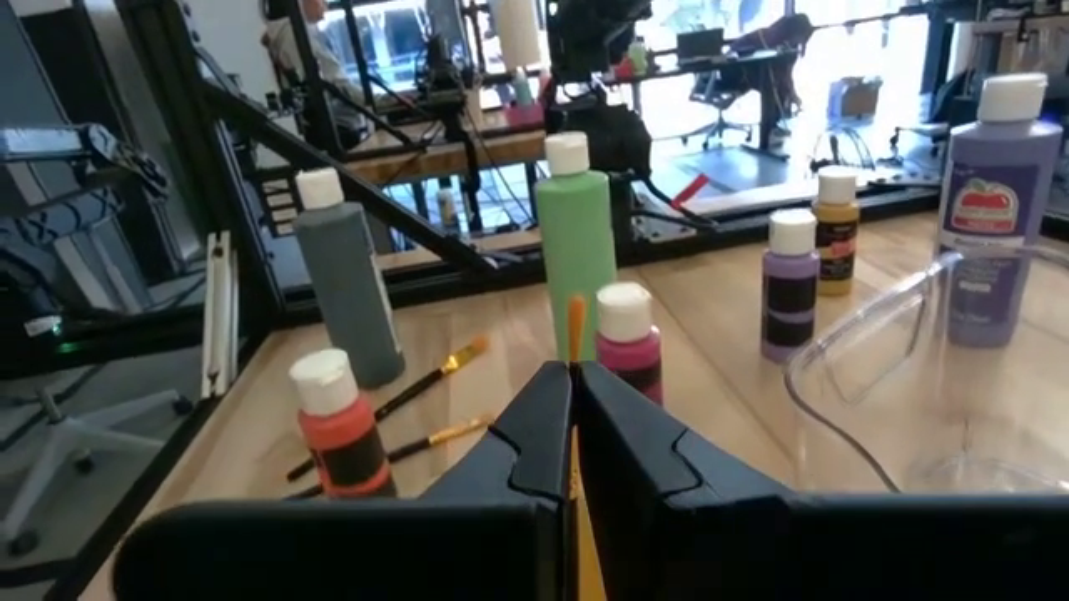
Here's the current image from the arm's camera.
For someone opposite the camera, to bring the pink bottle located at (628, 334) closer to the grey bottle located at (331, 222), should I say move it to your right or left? right
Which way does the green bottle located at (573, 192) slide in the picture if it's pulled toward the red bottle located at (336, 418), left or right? left
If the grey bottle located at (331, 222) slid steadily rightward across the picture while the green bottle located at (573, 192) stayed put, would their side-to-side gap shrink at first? yes
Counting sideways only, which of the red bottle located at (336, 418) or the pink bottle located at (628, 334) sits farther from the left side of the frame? the pink bottle
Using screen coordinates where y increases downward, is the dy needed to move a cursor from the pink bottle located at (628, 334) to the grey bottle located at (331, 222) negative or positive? negative
